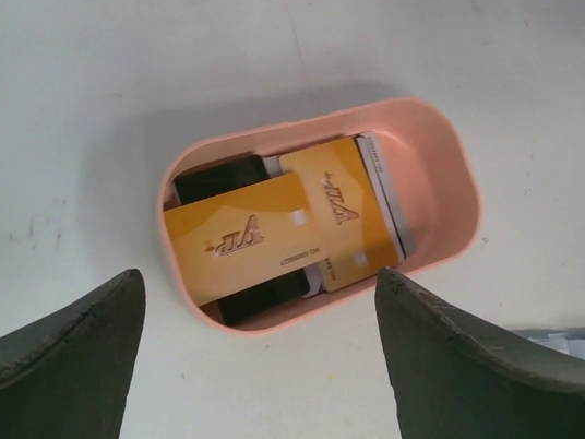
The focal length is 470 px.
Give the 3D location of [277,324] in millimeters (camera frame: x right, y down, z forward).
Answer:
(-8, 52, 230)

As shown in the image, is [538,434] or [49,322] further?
[49,322]

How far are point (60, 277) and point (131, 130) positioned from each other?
0.091 m

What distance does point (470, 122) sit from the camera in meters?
0.358

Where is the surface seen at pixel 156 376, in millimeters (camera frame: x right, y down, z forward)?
(-73, 84, 245)

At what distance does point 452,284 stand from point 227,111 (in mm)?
189

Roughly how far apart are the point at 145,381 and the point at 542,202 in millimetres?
313

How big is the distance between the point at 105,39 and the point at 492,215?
0.939 ft

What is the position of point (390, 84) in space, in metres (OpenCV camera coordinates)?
(0.069, -0.096, 0.338)

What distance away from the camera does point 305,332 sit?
0.919ft

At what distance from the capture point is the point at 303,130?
27.2 cm

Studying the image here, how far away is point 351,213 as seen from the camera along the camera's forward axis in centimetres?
29.3

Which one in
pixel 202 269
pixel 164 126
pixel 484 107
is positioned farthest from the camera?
pixel 484 107

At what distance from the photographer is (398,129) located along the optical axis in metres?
0.315

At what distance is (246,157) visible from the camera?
0.894 feet

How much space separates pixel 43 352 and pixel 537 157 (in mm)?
385

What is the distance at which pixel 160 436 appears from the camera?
240 millimetres

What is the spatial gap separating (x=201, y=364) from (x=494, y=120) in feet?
0.919

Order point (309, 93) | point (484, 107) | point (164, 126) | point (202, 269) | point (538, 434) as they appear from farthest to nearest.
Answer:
point (484, 107)
point (309, 93)
point (164, 126)
point (202, 269)
point (538, 434)

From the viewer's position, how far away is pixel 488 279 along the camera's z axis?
337 mm

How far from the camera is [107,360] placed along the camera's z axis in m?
0.109

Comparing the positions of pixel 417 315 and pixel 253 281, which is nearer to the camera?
pixel 417 315

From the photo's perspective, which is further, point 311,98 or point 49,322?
point 311,98
